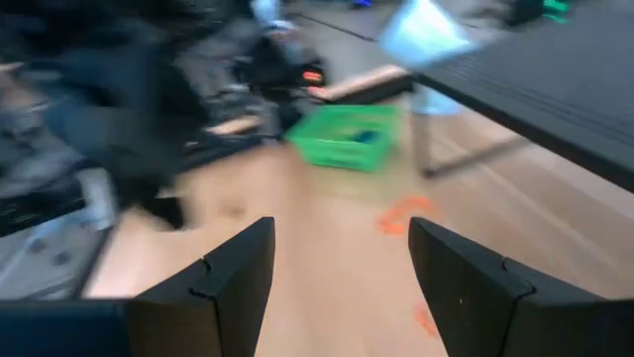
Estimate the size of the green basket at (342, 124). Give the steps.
Real size ≈ 16.9 cm
Edge pixels: (287, 138), (394, 138)
Apparent size = 394 − 287 = 107 px
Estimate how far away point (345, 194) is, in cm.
45.4
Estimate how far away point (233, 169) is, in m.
0.608
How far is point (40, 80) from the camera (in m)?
0.158
